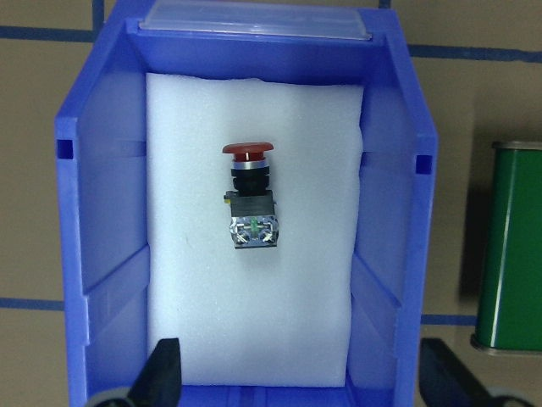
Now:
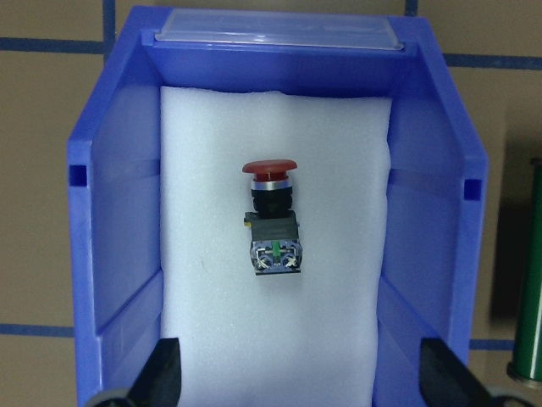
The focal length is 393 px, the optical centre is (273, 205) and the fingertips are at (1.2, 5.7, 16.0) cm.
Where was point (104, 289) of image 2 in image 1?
[91, 256]
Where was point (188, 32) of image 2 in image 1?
[170, 21]
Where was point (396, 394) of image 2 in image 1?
[367, 364]
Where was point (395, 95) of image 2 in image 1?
[367, 83]
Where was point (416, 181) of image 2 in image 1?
[383, 162]
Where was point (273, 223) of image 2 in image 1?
[251, 201]
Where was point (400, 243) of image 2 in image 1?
[369, 220]
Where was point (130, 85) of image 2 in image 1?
[117, 70]
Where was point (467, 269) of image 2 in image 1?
[418, 237]
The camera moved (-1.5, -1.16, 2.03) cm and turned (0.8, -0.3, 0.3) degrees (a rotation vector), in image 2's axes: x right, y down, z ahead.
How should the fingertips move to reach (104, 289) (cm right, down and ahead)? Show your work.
Match in image 1: (91, 256)
Lens distortion: small
Corrected for the turn = (91, 256) rotated by (-0.8, 0.3, -0.3) degrees = (93, 262)
Parallax in y = 262 - 289 = -27 px
Pixels from centre = 262 - 205 = 57 px
Depth = (focal length · move down - pixels from centre · move ahead) / parallax = (393 · (-1.16) - 57 · 2.03) / (-27) = (-455.88 - 115.71) / (-27) = -571.59 / (-27) = 21.2 cm
Right of the camera = (x - centre x) · depth / focal length = (104 - 273) · 21.2 / 393 = -9.1 cm
Down from the camera = (y - centre y) · depth / focal length = (289 - 205) · 21.2 / 393 = 4.5 cm
Offset = (right, down, depth) - fingertips = (-9.1, 4.5, 21.2) - (1.2, 5.7, 16.0) = (-10.3, -1.2, 5.2) cm
Is that point where the fingertips would close? no
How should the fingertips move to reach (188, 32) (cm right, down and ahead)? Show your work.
Match in image 1: (170, 21)
Lens distortion: small
Corrected for the turn = (170, 21) rotated by (-0.8, 0.3, -0.3) degrees = (172, 28)
Parallax in x = 172 - 188 = -16 px
Pixels from centre = 172 - 273 = -101 px
Depth = (focal length · move right - pixels from centre · move ahead) / parallax = (393 · (-1.5) - (-101) · 2.03) / (-16) = (-589.5 - (-205.03)) / (-16) = -384.47 / (-16) = 24.0 cm
Right of the camera = (x - centre x) · depth / focal length = (188 - 273) · 24.0 / 393 = -5.2 cm
Down from the camera = (y - centre y) · depth / focal length = (32 - 205) · 24.0 / 393 = -10.6 cm
Offset = (right, down, depth) - fingertips = (-5.2, -10.6, 24.0) - (1.2, 5.7, 16.0) = (-6.4, -16.3, 8.0) cm
Is that point where the fingertips would close? no
